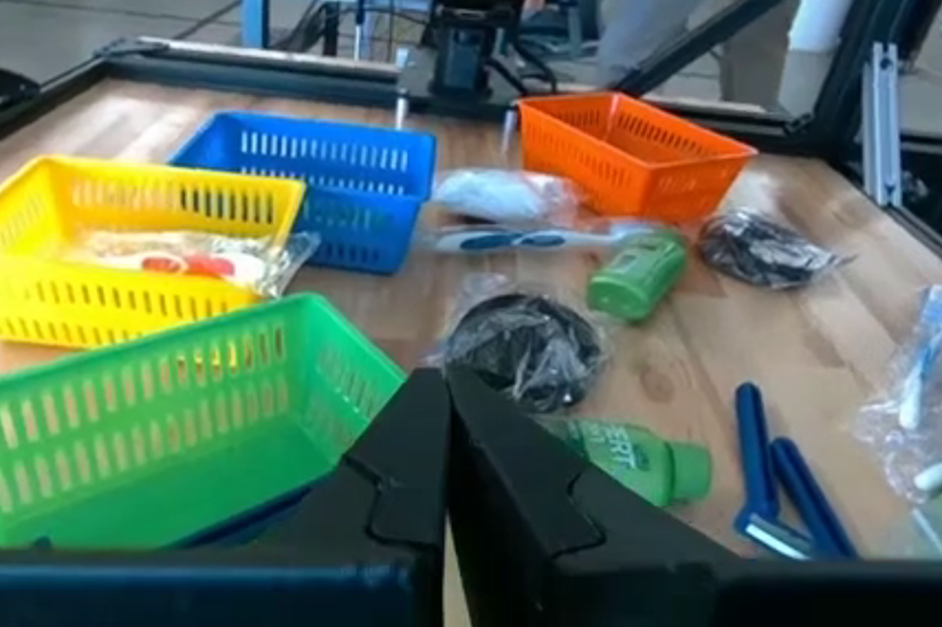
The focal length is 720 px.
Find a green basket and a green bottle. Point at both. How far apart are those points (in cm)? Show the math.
Green basket: pixel (115, 447), depth: about 27.6 cm
Green bottle: pixel (663, 469), depth: about 28.4 cm
Gap in the image plane: about 21.6 cm
Depth gap = 28.4 - 27.6 = 0.8 cm
Distance = sqrt(gap in the image plane^2 + depth gap^2) = sqrt(21.6^2 + 0.8^2) = 21.6 cm
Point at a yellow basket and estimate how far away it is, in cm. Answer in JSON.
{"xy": [51, 300], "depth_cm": 33.5}
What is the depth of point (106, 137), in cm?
61.5
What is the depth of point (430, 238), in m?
0.49
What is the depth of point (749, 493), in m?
0.30
